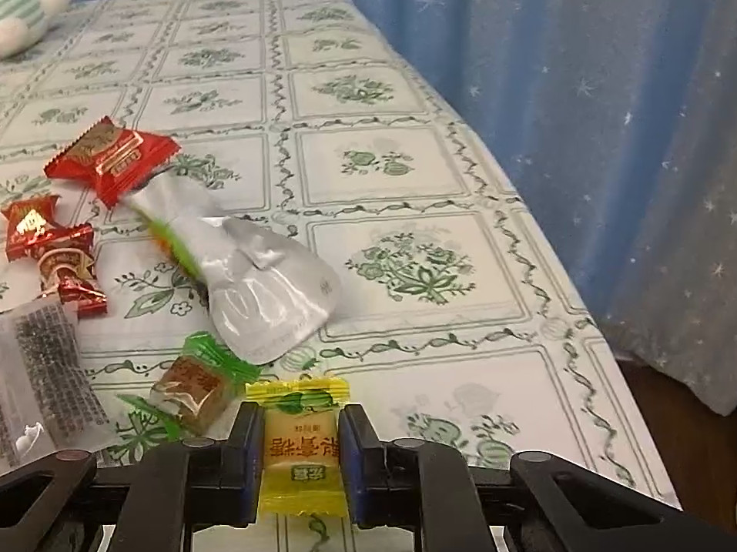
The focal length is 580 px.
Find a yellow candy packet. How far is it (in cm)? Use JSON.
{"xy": [299, 482], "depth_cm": 12.7}
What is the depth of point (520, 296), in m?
0.228
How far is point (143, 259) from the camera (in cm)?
25.7
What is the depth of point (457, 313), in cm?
22.4
